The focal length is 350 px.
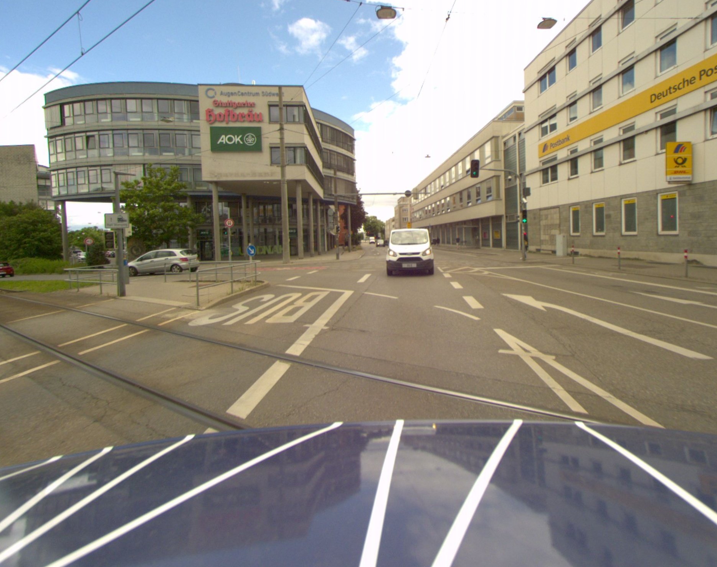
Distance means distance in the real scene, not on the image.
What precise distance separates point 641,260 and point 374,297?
14.8 metres

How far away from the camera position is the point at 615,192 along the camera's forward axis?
16878mm

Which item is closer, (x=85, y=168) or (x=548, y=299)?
(x=548, y=299)

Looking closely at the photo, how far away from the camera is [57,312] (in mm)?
11229

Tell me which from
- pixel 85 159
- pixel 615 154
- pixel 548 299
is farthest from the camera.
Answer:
pixel 85 159

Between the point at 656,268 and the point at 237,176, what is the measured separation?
28.7m

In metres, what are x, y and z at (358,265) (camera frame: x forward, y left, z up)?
(23.48, -0.18, 1.27)

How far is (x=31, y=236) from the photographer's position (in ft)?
149

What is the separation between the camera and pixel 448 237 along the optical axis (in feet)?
187

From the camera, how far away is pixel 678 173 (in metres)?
12.4

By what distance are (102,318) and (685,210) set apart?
2089 centimetres

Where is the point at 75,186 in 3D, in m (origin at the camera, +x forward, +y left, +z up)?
(39.45, 29.06, 10.27)

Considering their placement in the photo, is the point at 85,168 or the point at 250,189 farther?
the point at 85,168

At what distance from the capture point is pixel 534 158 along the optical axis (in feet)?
82.2

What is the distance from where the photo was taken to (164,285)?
16.5 m

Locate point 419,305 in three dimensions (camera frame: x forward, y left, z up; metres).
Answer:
(8.37, -1.51, -0.52)

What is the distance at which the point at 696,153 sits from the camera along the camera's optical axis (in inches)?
481

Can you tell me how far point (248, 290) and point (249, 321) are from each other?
5.07 metres

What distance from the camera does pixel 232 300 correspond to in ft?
34.7

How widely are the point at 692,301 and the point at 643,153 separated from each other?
11.5 metres

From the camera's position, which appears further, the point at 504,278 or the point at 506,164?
the point at 506,164

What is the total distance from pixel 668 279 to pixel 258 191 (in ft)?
111

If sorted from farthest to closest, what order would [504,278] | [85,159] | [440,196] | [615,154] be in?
[440,196], [85,159], [615,154], [504,278]
